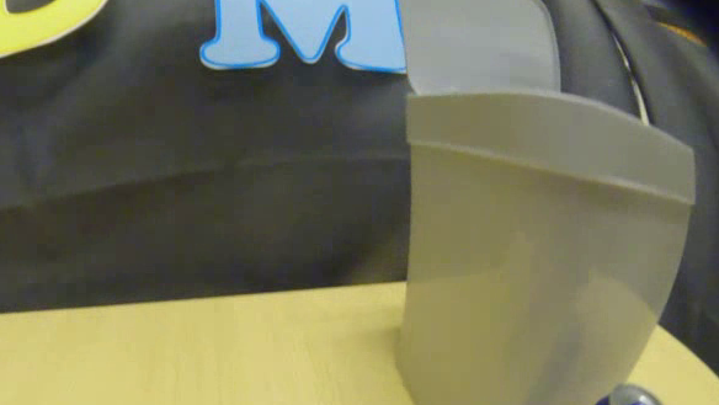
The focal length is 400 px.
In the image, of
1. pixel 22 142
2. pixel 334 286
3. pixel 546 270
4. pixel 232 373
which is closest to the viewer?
pixel 546 270

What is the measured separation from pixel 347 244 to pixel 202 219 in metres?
0.242

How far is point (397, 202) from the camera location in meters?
0.682

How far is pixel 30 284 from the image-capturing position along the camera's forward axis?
44.8cm

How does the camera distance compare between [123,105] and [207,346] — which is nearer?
[207,346]

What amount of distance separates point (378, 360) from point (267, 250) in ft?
0.939

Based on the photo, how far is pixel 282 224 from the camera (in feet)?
1.984

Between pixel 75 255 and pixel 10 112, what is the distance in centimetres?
28.7

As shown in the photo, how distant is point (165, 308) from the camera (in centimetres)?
46.5

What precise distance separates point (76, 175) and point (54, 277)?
19.7 cm

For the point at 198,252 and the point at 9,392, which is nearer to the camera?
the point at 9,392

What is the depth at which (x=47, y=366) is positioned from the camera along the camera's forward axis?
29.8cm

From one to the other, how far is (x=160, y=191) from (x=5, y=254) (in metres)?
0.286

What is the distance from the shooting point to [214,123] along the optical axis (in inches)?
21.27

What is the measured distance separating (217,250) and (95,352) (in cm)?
26.5

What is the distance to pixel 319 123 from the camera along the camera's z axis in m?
0.605

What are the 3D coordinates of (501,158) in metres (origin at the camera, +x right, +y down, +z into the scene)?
(0.090, -0.035, 0.234)

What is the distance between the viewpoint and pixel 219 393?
0.312 metres

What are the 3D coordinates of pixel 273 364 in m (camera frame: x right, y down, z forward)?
(-0.083, 0.192, 0.371)

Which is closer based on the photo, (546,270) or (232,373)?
(546,270)

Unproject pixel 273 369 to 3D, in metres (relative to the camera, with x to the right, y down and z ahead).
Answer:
(-0.082, 0.194, 0.363)

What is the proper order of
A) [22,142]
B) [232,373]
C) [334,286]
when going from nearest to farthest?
1. [232,373]
2. [22,142]
3. [334,286]

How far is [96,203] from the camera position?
0.483 metres
